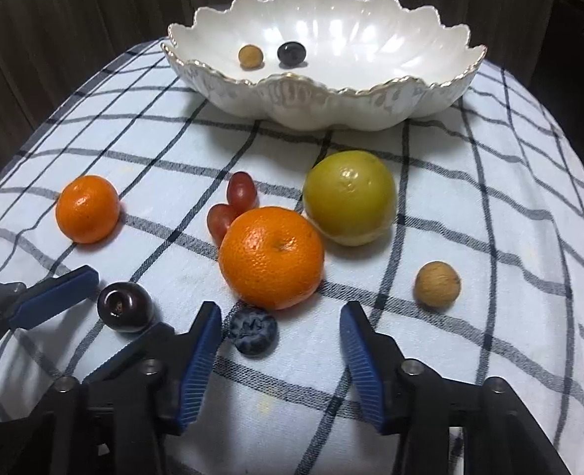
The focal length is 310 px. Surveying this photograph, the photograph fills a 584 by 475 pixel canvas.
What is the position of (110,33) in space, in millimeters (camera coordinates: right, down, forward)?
(-634, -717, 756)

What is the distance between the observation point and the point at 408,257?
154 millimetres

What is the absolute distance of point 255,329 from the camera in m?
0.123

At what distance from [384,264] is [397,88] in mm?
92

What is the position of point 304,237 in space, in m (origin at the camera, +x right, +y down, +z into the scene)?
(0.005, 0.000, 0.127)

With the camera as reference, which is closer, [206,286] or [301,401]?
[301,401]

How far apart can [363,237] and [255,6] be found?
31.8 centimetres

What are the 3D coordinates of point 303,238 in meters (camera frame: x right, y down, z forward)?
(0.005, 0.000, 0.126)

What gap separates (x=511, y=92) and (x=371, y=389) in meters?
0.350

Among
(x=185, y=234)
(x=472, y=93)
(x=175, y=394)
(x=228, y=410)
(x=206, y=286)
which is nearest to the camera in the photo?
(x=175, y=394)

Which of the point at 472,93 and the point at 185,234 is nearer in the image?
the point at 185,234

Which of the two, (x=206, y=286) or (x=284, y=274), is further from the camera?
(x=206, y=286)

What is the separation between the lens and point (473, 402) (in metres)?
0.066

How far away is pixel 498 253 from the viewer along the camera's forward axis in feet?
0.484

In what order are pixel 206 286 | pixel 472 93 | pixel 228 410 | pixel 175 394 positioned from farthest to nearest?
pixel 472 93
pixel 206 286
pixel 228 410
pixel 175 394

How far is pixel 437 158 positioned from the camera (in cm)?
19.6

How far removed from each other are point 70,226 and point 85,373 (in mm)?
86

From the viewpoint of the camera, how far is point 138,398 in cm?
6.3

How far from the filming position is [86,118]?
0.254 metres

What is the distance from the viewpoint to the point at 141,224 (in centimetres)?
17.4

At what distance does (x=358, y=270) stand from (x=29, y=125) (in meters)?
0.972

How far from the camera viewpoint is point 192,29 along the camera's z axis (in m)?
0.241

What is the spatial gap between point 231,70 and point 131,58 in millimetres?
200
